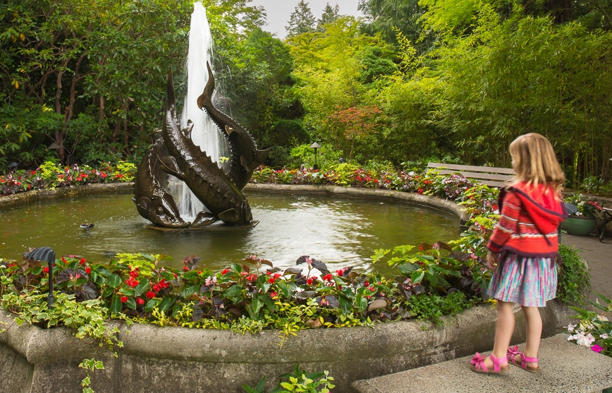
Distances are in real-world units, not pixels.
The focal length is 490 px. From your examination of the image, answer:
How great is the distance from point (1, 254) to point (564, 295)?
210 inches

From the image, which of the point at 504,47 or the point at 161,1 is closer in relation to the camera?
the point at 504,47

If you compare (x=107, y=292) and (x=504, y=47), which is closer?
(x=107, y=292)

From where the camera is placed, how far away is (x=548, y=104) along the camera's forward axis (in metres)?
8.89

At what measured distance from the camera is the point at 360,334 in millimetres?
2858

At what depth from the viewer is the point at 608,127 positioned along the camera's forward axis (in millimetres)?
8439

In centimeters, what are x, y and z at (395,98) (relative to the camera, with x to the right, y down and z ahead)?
(254, -280, 1381)

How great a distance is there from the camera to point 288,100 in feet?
58.6

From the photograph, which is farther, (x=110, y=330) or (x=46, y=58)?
(x=46, y=58)

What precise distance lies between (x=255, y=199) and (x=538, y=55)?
5759 mm

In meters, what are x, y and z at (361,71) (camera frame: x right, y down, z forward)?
(2.41, -5.44, 21.14)

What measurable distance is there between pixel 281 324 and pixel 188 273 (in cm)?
76

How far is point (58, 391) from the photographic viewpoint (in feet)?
8.99

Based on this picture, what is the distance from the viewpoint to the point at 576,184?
9.37 meters

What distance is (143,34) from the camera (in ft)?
44.9

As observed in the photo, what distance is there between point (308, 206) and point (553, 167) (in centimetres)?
580

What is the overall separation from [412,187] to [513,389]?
20.5 ft

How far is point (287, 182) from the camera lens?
10.5 m

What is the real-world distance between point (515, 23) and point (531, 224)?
1207cm

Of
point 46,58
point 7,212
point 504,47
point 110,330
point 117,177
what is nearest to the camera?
point 110,330

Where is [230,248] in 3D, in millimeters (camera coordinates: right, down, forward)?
(-831, 580, 5411)

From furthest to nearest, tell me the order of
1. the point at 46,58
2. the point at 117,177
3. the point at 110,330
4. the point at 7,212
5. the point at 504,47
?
the point at 46,58, the point at 117,177, the point at 504,47, the point at 7,212, the point at 110,330

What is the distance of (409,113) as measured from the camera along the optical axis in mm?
13863
